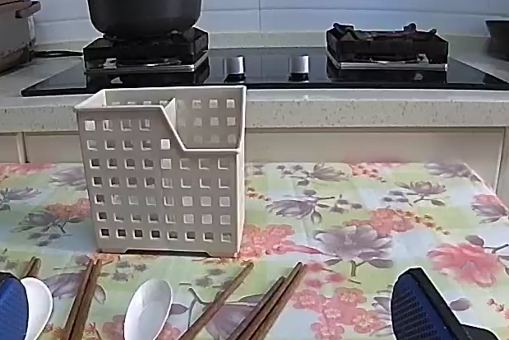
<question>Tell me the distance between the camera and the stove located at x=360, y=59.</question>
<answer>The stove located at x=360, y=59 is at a depth of 872 mm.</answer>
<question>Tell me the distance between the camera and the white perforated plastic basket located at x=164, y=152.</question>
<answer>The white perforated plastic basket located at x=164, y=152 is at a depth of 447 mm.</answer>
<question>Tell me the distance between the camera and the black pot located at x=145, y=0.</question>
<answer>The black pot located at x=145, y=0 is at a depth of 882 mm.</answer>
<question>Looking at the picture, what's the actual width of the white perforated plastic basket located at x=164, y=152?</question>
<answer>The estimated width of the white perforated plastic basket located at x=164, y=152 is 145 mm.</answer>
